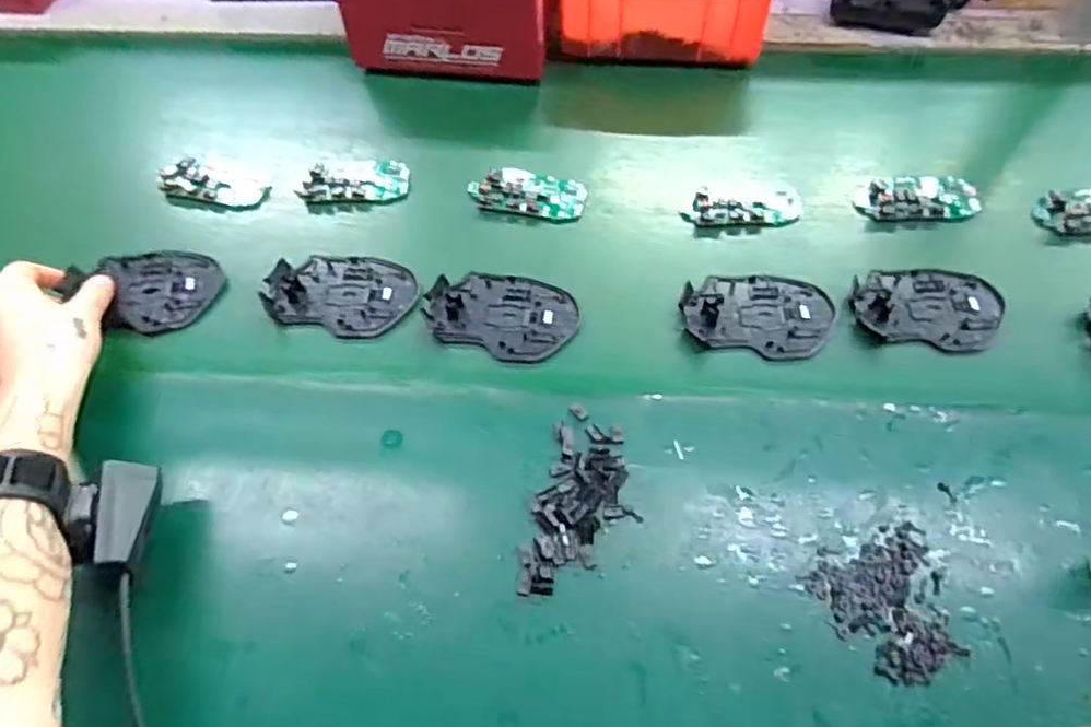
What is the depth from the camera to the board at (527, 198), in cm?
59.6
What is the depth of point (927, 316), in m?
0.525
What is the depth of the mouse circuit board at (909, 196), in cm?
58.8
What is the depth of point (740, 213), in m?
0.581
